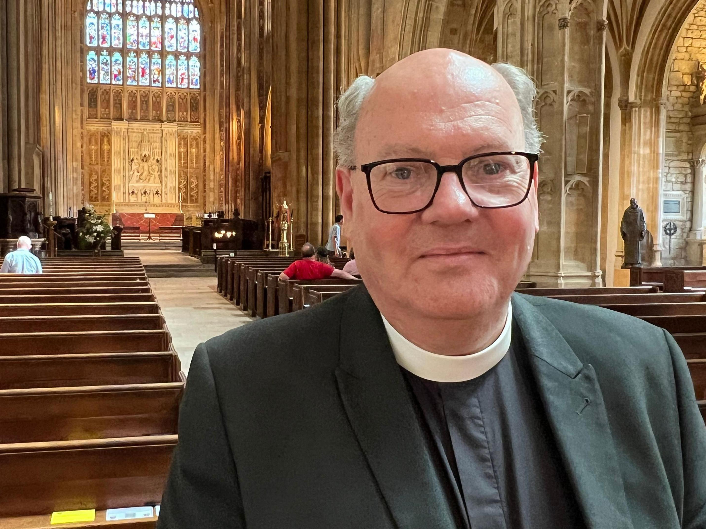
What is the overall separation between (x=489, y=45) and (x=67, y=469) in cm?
1671

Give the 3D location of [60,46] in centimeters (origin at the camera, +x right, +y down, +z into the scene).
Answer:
(-1218, -906, 2731)

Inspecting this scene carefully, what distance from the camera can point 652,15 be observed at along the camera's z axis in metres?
16.4

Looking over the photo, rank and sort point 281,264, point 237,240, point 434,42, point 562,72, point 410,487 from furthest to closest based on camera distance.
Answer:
point 237,240 → point 434,42 → point 281,264 → point 562,72 → point 410,487

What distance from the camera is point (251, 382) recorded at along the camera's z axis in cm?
97

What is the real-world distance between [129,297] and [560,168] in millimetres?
5122

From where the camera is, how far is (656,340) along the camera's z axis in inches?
43.0

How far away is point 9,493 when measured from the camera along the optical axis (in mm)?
2153

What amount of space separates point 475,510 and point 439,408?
15 cm

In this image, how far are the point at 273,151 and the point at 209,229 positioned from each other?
3.07 m

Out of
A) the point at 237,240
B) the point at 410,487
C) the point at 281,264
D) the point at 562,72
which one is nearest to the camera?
the point at 410,487

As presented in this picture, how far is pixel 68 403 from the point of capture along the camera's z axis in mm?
2668

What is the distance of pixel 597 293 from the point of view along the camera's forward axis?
261 inches

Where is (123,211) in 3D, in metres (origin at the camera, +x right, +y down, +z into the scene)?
(-10.83, -2.52, 31.08)

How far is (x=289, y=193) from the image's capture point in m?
17.0

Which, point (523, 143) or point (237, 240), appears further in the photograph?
point (237, 240)

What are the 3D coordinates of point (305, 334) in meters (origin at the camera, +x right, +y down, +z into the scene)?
(-0.07, 0.11, 1.03)

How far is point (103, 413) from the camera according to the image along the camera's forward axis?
2.72 meters

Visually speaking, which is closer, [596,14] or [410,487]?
[410,487]

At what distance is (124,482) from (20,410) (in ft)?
2.28

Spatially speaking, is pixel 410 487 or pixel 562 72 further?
pixel 562 72

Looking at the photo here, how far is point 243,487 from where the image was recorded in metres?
0.92

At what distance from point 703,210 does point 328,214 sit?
9.64 meters
